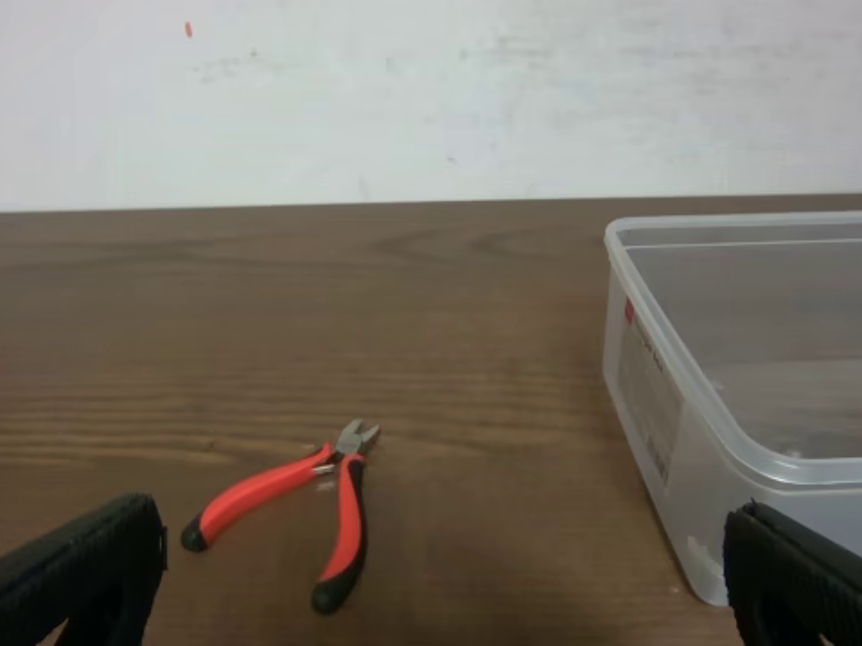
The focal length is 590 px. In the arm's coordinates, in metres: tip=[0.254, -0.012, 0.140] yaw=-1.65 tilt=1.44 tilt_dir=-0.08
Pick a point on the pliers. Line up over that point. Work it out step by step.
Pliers: pixel (277, 481)
Where the gripper would land: below the image
Error right in the image ~ -0.085 m
Error up in the image ~ 0.138 m
Image right, in the arm's axes = (cos(yaw), sin(yaw)) = (cos(-1.65), sin(-1.65)) = (-0.079, -0.997)
Image up, in the arm's axes = (-sin(yaw), cos(yaw)) = (0.997, -0.079)
Move = error right * image right + error up * image up = -0.085 * (-0.079, -0.997) + 0.138 * (0.997, -0.079) = (0.144, 0.074) m
New position = tip + move = (0.254, -0.012) + (0.144, 0.074) = (0.398, 0.062) m
Distance to move = sqrt(0.144**2 + 0.074**2) = 0.162 m
Lined up before moving (within 0.02 m)? 0.162 >= 0.02, so no
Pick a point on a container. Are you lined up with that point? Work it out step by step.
Container: pixel (812, 349)
Where the gripper would land: below the image
Error right in the image ~ 0.235 m
Error up in the image ~ 0.243 m
Image right, in the arm's axes = (cos(yaw), sin(yaw)) = (cos(-1.65), sin(-1.65)) = (-0.079, -0.997)
Image up, in the arm's axes = (-sin(yaw), cos(yaw)) = (0.997, -0.079)
Move = error right * image right + error up * image up = 0.235 * (-0.079, -0.997) + 0.243 * (0.997, -0.079) = (0.224, -0.253) m
New position = tip + move = (0.254, -0.012) + (0.224, -0.253) = (0.478, -0.265) m
Distance to move = sqrt(0.224**2 + (-0.253)**2) = 0.338 m
Lined up (within 0.02 m)? 0.338 >= 0.02, so no
